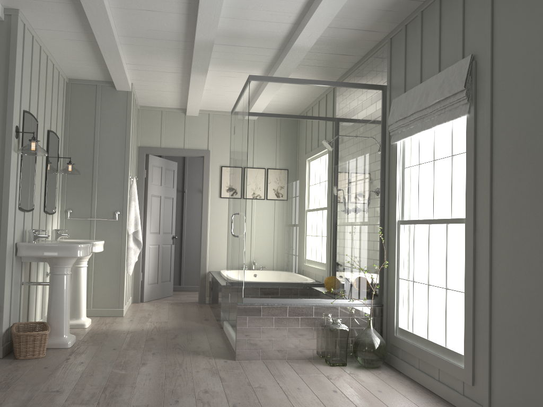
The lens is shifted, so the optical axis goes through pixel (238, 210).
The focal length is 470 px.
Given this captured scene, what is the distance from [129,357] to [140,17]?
2.78 m

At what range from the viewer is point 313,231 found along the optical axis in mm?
3962

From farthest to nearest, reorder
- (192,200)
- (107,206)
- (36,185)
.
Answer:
1. (192,200)
2. (107,206)
3. (36,185)

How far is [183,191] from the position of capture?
7.99 metres

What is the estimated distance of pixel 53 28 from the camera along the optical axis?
4131 mm

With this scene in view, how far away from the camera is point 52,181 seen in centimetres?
496

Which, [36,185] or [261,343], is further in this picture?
[36,185]

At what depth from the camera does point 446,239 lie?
3.11m

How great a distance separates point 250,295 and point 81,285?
2.01 metres

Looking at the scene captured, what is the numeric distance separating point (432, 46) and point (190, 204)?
5261 millimetres

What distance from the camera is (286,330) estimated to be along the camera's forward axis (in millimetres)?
3852

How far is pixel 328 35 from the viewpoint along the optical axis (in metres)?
4.10

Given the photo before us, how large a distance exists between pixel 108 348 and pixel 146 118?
11.9ft

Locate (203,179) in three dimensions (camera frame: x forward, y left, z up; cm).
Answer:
(672, 51, 44)

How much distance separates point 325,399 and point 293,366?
72 cm

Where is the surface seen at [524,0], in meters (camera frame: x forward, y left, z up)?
(2.47, -1.51, 1.11)

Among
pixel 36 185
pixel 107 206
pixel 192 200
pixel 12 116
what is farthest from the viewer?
pixel 192 200

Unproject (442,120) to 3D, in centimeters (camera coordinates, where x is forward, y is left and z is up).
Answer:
(312, -136, 60)

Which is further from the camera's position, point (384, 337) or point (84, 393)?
point (384, 337)

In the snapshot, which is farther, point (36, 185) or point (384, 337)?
point (36, 185)

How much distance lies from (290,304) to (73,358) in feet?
5.87

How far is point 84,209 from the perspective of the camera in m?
5.50

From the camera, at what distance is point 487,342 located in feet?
8.68
